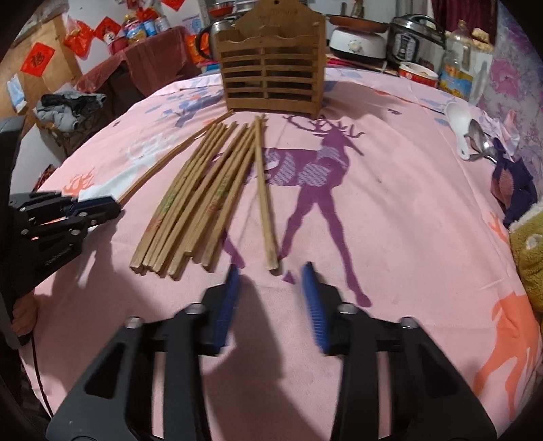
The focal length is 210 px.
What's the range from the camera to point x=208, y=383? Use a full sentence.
Measured from the camera, point x=208, y=383 is 8.3 cm away.

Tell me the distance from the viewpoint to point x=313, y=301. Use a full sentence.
The camera is separated from point x=313, y=301 by 8.7 cm.

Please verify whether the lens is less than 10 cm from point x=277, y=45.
nope

